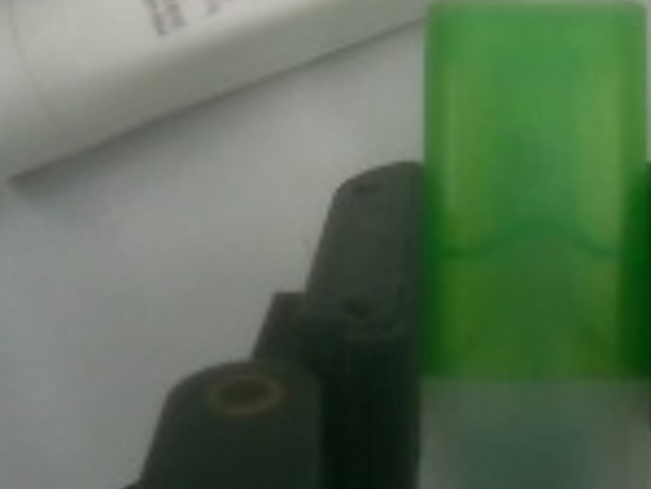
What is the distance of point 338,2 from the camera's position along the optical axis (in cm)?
12.8

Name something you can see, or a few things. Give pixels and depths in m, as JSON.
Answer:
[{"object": "tube", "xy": [203, 6], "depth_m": 0.128}, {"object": "green highlighter", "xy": [530, 176], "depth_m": 0.079}]

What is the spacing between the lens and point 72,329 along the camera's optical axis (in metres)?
0.149

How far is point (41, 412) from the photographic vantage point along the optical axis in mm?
148

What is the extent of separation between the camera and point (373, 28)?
0.447 ft

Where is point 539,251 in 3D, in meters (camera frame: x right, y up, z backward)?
(0.018, -0.001, -0.079)

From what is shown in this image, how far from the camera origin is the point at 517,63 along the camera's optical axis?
80 mm

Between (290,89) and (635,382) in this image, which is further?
(290,89)

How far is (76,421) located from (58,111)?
4.5cm

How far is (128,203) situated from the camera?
0.150 m

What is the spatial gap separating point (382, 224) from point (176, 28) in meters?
0.058

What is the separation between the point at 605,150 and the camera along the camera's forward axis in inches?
3.10

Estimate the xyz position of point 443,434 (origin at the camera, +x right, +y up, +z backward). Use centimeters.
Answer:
(1.0, -1.6, -8.1)

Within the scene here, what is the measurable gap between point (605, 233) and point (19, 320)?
0.100 m

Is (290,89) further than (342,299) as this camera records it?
Yes

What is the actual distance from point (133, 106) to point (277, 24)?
0.024 metres

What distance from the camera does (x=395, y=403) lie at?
0.069 meters

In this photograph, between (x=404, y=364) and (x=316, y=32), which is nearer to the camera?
(x=404, y=364)
